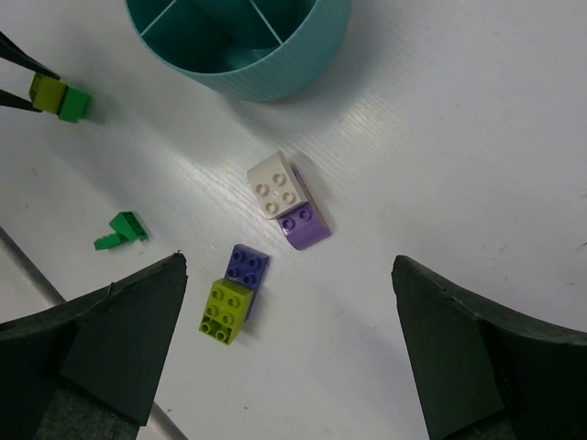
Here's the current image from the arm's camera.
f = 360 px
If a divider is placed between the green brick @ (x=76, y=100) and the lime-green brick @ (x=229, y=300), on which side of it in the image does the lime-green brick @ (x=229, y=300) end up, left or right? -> right
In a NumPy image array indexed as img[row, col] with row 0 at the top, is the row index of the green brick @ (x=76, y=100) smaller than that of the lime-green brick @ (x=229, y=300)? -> yes
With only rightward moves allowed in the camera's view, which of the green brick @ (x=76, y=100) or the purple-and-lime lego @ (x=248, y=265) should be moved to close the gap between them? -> the green brick
